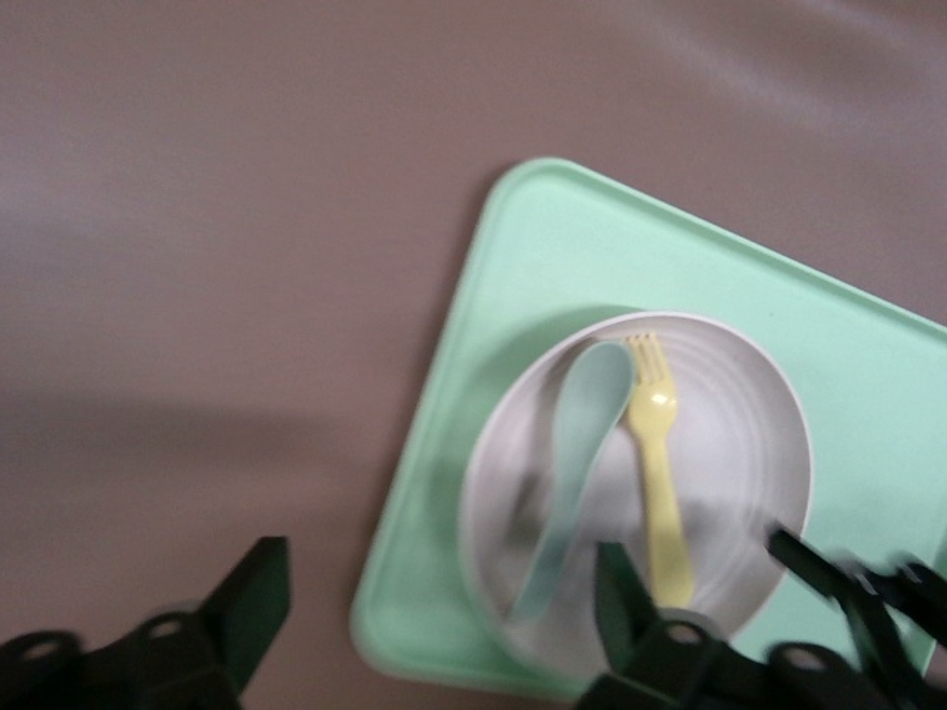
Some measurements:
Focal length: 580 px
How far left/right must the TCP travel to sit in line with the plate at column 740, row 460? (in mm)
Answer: right by 150 millimetres
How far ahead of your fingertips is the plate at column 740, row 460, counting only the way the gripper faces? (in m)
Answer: 0.14 metres
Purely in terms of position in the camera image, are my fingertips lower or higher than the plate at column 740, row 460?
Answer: lower
